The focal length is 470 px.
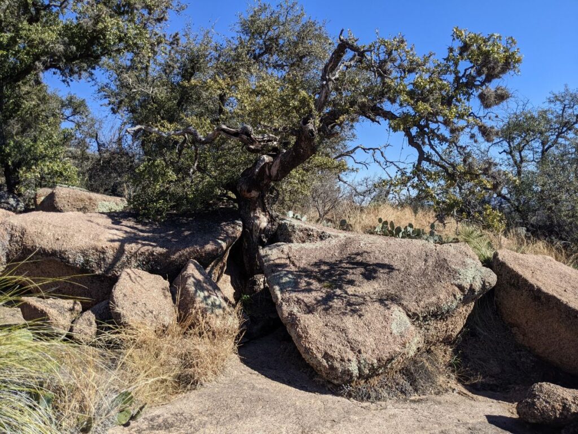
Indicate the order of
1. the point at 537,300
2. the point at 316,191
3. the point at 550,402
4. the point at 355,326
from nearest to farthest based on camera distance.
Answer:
the point at 550,402, the point at 355,326, the point at 537,300, the point at 316,191

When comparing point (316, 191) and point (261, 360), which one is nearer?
point (261, 360)

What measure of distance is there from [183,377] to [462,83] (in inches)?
225

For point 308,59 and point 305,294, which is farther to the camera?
point 308,59

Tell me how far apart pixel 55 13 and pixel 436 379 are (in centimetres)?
1163

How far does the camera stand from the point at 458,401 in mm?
5570

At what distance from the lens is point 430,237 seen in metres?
8.55

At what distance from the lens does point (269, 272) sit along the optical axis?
6676 mm

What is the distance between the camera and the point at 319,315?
19.1 feet

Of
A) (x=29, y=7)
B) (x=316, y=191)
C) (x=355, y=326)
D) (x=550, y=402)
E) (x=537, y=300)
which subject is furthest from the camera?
(x=316, y=191)

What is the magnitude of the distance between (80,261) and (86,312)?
1087 millimetres

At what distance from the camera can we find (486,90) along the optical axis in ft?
22.8

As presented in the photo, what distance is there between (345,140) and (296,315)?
7.74 metres

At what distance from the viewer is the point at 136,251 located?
7.30m

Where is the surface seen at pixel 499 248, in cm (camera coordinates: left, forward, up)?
(-427, 950, -64)

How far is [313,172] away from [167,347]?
5.16 metres

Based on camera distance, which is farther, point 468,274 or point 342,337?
point 468,274

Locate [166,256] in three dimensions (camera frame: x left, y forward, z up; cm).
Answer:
(193, 737, -62)

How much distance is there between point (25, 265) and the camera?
714 centimetres

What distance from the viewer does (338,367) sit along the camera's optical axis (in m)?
5.27

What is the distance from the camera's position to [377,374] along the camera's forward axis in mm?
5516

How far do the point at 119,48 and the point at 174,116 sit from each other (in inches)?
91.9

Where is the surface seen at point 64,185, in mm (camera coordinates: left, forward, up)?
(5666, 11820, 805)
